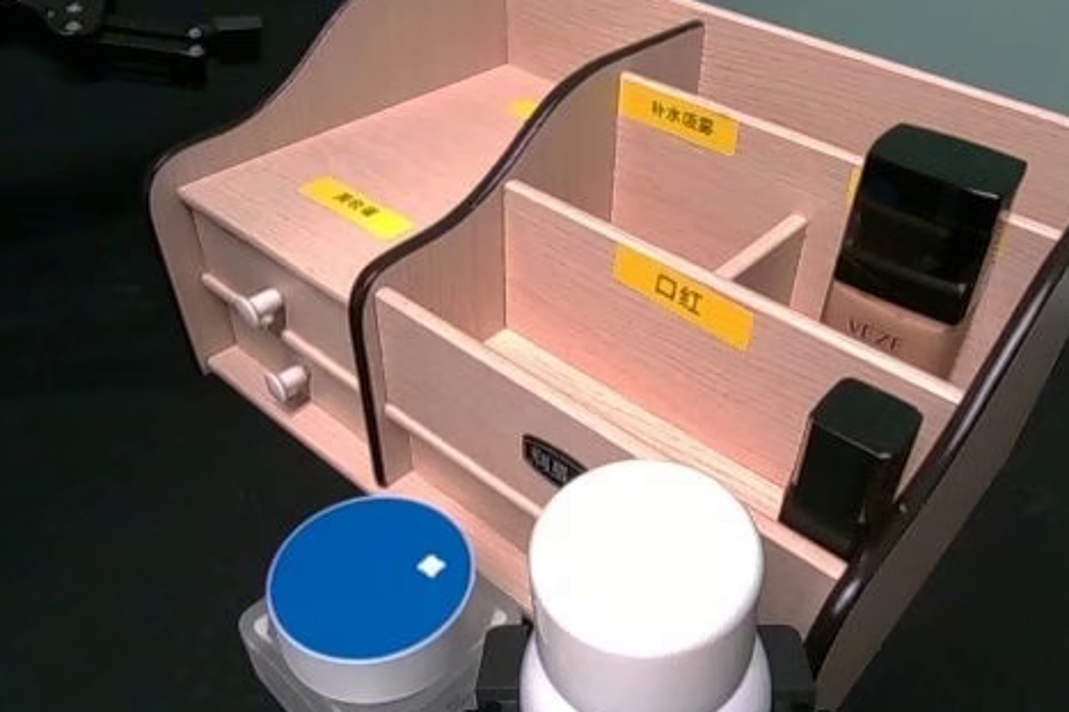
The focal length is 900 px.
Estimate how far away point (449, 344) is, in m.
0.26
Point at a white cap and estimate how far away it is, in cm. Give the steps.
Location: (644, 552)
Edges: (534, 595), (756, 595)
Apparent span = 756 − 534 = 222 px
Real span ≈ 3.0 cm
Depth = focal length × real span / apparent span = 900 × 3.0 / 222 = 12.2 cm
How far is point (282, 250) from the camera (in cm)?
29.8
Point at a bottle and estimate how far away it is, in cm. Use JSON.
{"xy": [644, 674], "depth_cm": 11.7}
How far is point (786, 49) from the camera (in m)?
0.33
